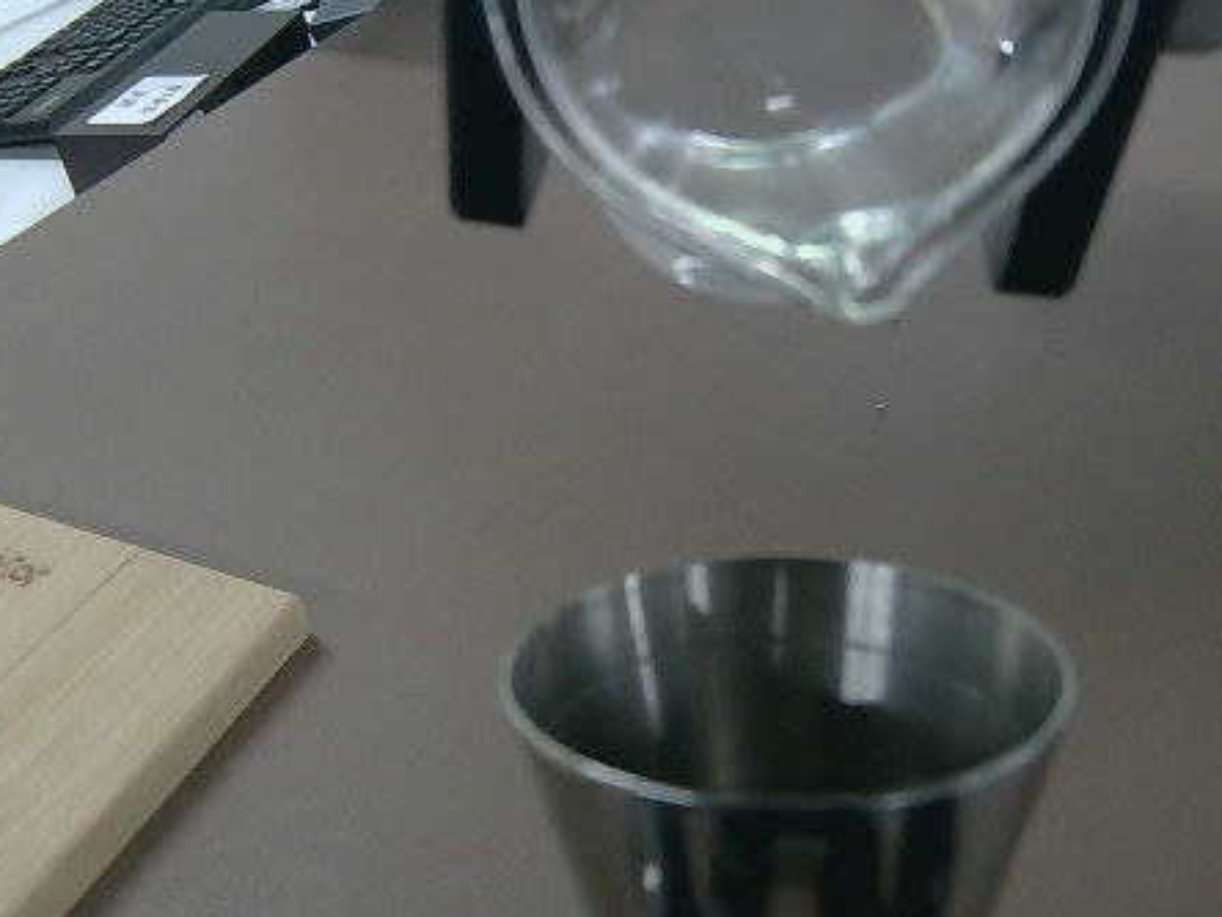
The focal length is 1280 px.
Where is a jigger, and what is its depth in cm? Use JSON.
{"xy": [788, 750], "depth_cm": 13.6}
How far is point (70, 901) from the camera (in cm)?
32.3
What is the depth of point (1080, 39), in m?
0.133
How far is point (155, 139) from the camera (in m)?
0.829
